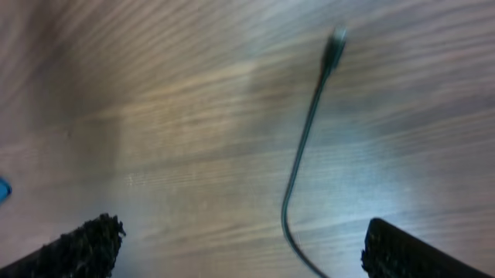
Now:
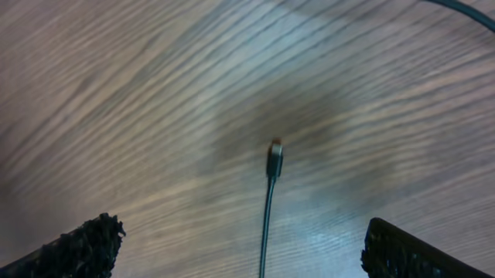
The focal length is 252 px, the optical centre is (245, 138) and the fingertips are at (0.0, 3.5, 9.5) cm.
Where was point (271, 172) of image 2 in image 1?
[327, 62]
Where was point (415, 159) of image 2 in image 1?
out of view
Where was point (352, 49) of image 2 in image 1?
out of view
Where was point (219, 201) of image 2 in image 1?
[261, 92]
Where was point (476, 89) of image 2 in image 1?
out of view
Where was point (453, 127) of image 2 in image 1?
out of view
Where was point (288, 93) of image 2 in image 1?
out of view
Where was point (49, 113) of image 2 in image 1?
out of view
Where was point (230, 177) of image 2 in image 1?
[277, 65]
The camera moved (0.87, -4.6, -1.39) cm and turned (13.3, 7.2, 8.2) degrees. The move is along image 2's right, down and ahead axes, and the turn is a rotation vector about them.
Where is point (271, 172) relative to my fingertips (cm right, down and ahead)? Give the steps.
Same point in image 1: (327, 62)
Lens distortion: small
With the camera's turn undone = (327, 62) rotated by (-13.3, -7.2, -8.2) degrees = (284, 116)
Shift in y = 116 − 172 = -56 px
Pixels from centre = 116 − 138 = -22 px
Depth = (focal length × move down − pixels from centre × move ahead) / shift = (252 × (-4.6) − (-22) × (-1.39)) / (-56) = (-1159.2 − 30.58) / (-56) = -1189.78 / (-56) = 21.2 cm
Right of the camera = (x − centre x) × depth / focal length = (271 − 245) × 21.2 / 252 = 2.2 cm
Down from the camera = (y − centre y) × depth / focal length = (172 − 138) × 21.2 / 252 = 2.9 cm
Offset = (right, down, depth) − fingertips = (2.2, 2.9, 21.2) − (0.0, 3.5, 9.5) = (2.2, -0.6, 11.7) cm
Would the fingertips close on that exact spot? no
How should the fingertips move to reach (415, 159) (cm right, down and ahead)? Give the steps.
Same point in image 1: out of view, so can't triangulate
Depth ≈ 19.3 cm
Right of the camera ≈ 13.2 cm
Down from the camera ≈ 1.7 cm
Offset = (right, down, depth) − fingertips = (13.2, 1.7, 19.3) − (0.0, 3.5, 9.5) = (13.2, -1.8, 9.8) cm
Would the fingertips close on that exact spot? no
